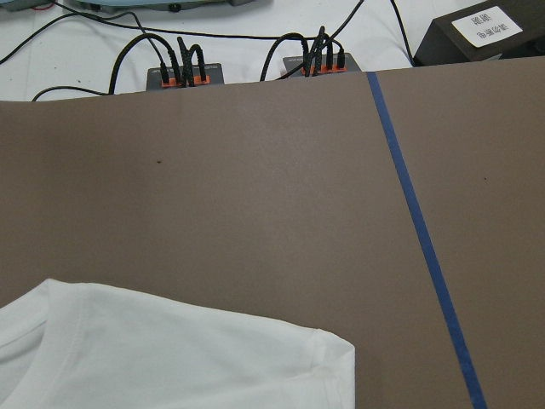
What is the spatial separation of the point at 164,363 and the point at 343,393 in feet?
0.418

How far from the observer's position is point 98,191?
13.06 inches

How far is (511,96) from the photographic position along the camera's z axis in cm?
40.4

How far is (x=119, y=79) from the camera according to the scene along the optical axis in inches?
20.07

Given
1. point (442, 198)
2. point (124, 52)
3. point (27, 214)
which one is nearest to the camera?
point (27, 214)

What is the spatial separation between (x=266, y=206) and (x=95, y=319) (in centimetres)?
15.7

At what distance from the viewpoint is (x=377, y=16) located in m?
0.589

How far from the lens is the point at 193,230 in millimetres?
322

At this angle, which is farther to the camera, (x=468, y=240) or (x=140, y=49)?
(x=140, y=49)

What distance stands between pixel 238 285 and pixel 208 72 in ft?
0.990

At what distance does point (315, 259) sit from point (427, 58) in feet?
1.185

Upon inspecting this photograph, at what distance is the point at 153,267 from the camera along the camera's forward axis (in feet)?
1.008

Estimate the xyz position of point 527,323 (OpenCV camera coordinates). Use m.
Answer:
(0.198, 0.094, 0.306)

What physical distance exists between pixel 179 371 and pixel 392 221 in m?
0.206

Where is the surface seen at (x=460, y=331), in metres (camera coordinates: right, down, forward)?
(0.143, 0.098, 0.301)

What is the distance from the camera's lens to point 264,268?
0.312 m

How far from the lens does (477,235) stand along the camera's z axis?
336 mm

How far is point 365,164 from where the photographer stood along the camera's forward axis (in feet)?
1.179

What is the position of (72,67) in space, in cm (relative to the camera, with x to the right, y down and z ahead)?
(-26.4, -17.8, 51.6)

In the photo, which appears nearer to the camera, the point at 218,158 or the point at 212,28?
the point at 218,158

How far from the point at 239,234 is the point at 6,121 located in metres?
0.237

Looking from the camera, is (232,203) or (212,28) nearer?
(232,203)

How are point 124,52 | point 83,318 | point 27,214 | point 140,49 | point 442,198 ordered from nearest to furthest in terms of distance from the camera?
point 83,318 < point 27,214 < point 442,198 < point 124,52 < point 140,49
